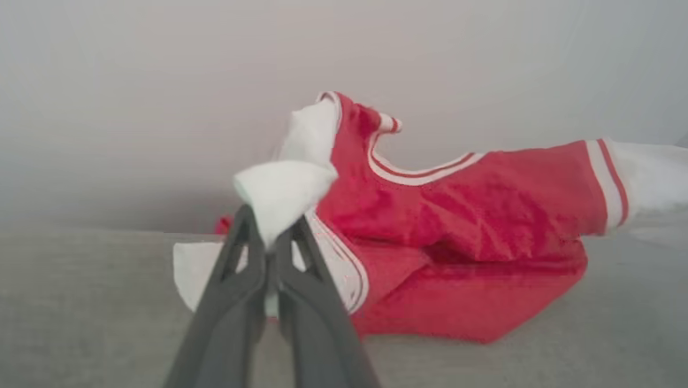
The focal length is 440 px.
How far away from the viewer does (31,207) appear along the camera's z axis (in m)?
0.34

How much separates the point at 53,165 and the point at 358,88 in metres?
0.25

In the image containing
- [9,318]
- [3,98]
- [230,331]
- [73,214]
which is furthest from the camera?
[73,214]

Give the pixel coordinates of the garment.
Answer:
[471,216]

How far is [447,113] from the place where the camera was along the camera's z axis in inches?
15.63

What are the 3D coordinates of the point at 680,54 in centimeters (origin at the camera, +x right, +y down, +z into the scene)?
(30.6, -12.8, 42.3)

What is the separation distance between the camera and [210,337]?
66 mm

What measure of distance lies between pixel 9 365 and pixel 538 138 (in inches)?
17.98

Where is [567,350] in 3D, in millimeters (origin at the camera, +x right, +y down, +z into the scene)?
(159, 111, 351)

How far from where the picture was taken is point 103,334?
0.22 m

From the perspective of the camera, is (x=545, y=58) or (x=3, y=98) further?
(x=545, y=58)

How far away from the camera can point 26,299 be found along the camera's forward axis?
21.2 cm

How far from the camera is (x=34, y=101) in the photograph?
0.28 meters

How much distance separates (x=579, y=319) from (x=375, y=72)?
257 mm

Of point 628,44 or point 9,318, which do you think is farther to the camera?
point 628,44

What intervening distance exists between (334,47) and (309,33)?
24mm

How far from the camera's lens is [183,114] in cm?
32.0

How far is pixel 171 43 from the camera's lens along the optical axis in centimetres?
27.6
